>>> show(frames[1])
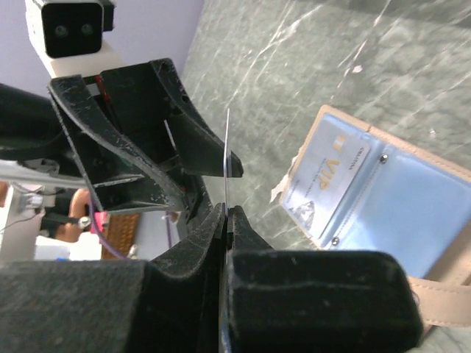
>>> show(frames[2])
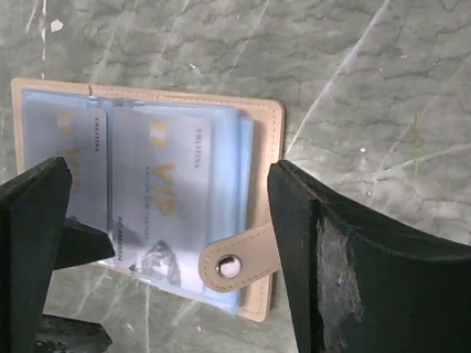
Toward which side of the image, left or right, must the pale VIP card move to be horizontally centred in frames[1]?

left

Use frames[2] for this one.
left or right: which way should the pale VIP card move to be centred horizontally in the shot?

right

